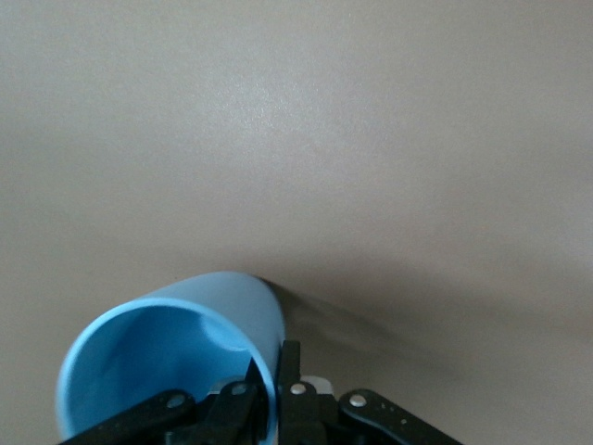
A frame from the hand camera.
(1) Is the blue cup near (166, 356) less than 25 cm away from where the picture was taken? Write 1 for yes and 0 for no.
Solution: 1
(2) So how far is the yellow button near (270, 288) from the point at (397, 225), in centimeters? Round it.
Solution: Can't see any yellow button.
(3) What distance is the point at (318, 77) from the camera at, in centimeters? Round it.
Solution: 20 cm.
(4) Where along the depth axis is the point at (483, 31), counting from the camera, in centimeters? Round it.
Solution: 19 cm.
